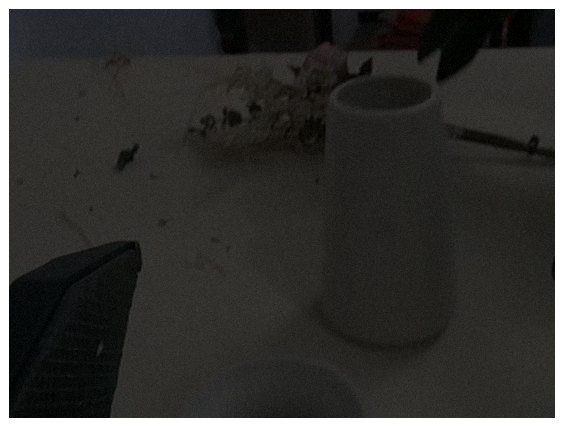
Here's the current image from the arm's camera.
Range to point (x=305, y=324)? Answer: ~360 millimetres
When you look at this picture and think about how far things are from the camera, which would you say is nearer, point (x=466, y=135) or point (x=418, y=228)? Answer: point (x=418, y=228)
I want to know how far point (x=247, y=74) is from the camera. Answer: ~617 millimetres
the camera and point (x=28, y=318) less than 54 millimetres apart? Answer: no
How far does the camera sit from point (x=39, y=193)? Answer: ~539 millimetres
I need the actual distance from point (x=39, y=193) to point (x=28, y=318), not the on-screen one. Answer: ~501 millimetres
